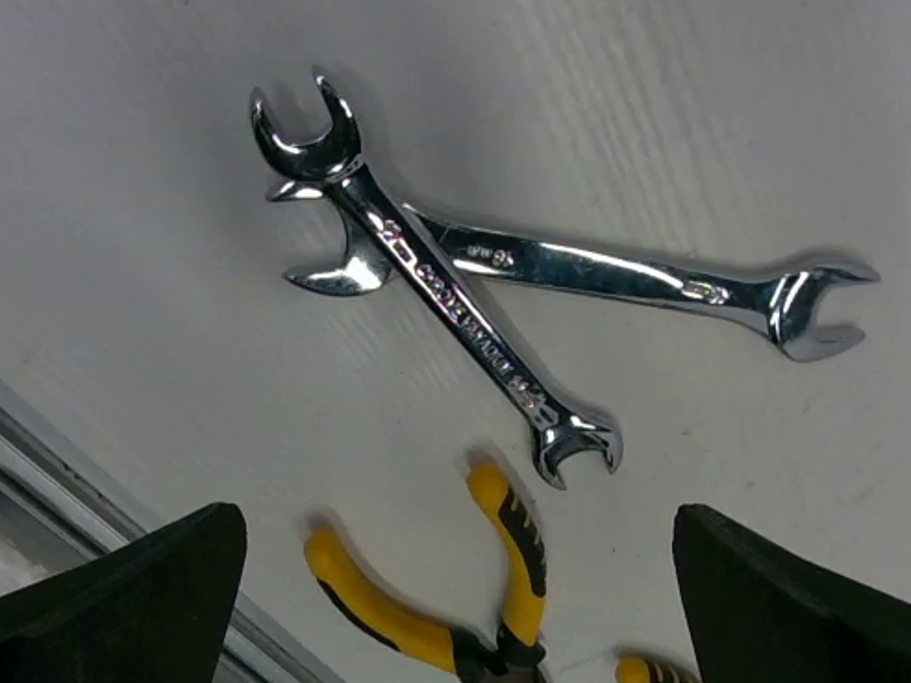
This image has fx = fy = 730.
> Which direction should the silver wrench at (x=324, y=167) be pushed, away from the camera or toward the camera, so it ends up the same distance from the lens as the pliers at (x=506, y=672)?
away from the camera
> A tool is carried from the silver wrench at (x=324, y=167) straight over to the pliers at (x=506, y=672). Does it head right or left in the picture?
right
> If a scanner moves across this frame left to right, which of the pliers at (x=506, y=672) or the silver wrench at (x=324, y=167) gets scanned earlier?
the silver wrench
